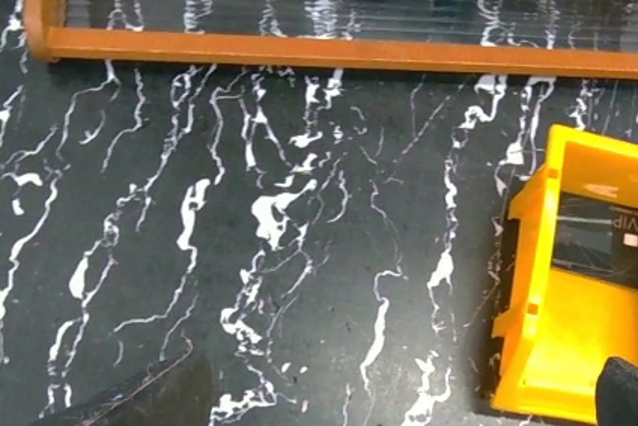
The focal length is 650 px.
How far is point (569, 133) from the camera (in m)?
0.412
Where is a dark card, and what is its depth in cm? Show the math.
Pixel: (601, 232)
Edge pixels: (593, 275), (609, 203)
Span in pixels = sqrt((609 - 593)^2 + (275 - 203)^2) = 74 px
Real span ≈ 5.7 cm
Depth = focal length * real span / span in pixels = 650 * 5.7 / 74 = 50.1 cm
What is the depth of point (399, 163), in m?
0.477
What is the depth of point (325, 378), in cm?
43.3
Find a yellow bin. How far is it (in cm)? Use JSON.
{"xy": [578, 319], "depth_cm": 46.7}
